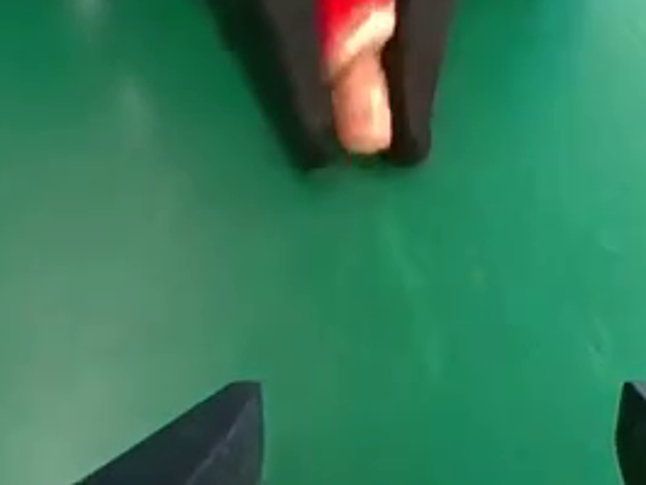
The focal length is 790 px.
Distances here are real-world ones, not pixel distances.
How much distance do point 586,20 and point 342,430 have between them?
4.56 inches

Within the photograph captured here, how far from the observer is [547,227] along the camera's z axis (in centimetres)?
16.7

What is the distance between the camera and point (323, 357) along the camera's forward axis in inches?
5.94

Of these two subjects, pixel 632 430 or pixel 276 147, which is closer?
pixel 632 430

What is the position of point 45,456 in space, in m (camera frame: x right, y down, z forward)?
(-0.048, 0.037, 0.139)

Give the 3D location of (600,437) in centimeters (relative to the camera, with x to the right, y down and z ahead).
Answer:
(5.5, 3.8, 15.0)

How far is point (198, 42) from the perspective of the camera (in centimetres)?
17.6

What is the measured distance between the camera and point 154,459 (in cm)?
8.0

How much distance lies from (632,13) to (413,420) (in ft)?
0.39

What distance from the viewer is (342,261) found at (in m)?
0.16

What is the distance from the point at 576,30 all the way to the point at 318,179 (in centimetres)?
7.6

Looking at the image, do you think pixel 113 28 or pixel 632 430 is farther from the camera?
pixel 113 28

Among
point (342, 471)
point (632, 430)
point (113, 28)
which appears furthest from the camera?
point (113, 28)

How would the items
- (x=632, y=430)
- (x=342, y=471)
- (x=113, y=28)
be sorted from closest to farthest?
1. (x=632, y=430)
2. (x=342, y=471)
3. (x=113, y=28)

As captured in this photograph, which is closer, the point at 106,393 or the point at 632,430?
the point at 632,430

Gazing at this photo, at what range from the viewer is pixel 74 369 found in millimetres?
145

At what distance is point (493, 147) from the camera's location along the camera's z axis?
0.569 feet

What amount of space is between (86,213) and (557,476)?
10.4 centimetres

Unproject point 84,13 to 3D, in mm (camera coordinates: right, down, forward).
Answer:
(-50, -48, 176)

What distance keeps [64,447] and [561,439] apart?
92mm

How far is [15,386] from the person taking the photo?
14.3 cm

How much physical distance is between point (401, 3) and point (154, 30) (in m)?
0.06

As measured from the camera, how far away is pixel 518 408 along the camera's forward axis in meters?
0.15
